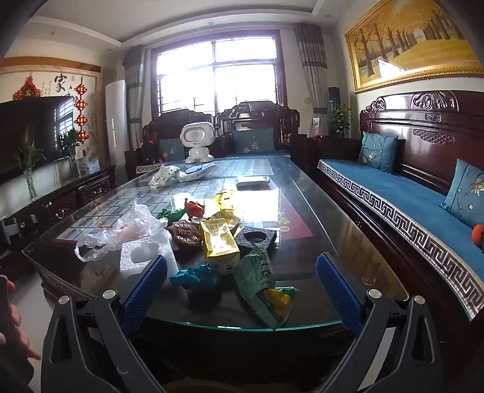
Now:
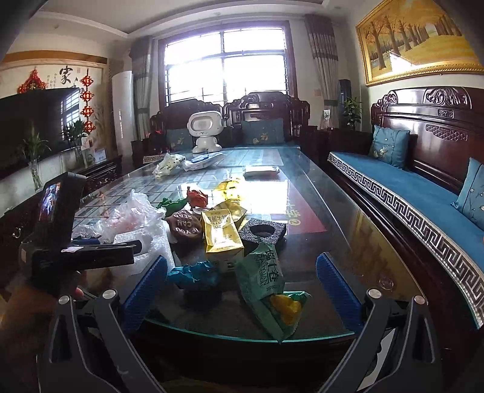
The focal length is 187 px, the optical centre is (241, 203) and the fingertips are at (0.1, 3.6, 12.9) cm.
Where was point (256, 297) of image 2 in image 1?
[252, 293]
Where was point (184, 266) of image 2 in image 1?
[189, 269]
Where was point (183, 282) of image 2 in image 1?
[189, 283]
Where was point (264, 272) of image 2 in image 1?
[258, 271]
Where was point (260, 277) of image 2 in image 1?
[255, 275]
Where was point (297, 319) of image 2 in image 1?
[288, 310]
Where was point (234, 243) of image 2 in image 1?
[231, 248]
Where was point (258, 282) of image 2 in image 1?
[254, 279]
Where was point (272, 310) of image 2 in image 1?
[266, 303]
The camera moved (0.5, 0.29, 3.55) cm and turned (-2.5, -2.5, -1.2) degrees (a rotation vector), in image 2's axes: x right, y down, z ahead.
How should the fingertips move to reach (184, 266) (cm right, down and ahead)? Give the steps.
Match in image 1: (189, 269)
Lens distortion: small
With the camera's turn undone = (189, 269) rotated by (2.5, 2.5, 1.2) degrees = (197, 258)
Shift in x = 197 - 184 = 13 px
Pixels from centre = 197 - 241 = -44 px
Depth = (focal length · move right - pixels from centre · move ahead) / shift = (187 · 0.5 - (-44) · 3.55) / 13 = (93.5 - (-156.2)) / 13 = 249.7 / 13 = 19.2 cm
Right of the camera ≈ -6.2 cm
Down from the camera ≈ 7.1 cm
From the fingertips = (right, down, depth) - fingertips = (-6.2, 7.1, 19.2) - (0.1, 3.6, 12.9) = (-6.3, 3.5, 6.3) cm
If I closed now, would that point be between the fingertips? no
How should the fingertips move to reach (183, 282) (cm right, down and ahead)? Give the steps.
Match in image 1: (189, 283)
Lens distortion: significant, but it mostly cancels in the depth
With the camera's turn undone = (189, 283) rotated by (2.5, 2.5, 1.2) degrees = (197, 272)
Shift in x = 197 - 183 = 14 px
Pixels from centre = 197 - 241 = -44 px
Depth = (focal length · move right - pixels from centre · move ahead) / shift = (187 · 0.5 - (-44) · 3.55) / 14 = (93.5 - (-156.2)) / 14 = 249.7 / 14 = 17.8 cm
Right of the camera ≈ -6.1 cm
Down from the camera ≈ 8.4 cm
From the fingertips = (right, down, depth) - fingertips = (-6.1, 8.4, 17.8) - (0.1, 3.6, 12.9) = (-6.2, 4.8, 4.9) cm
If I closed now, would that point be between the fingertips? no
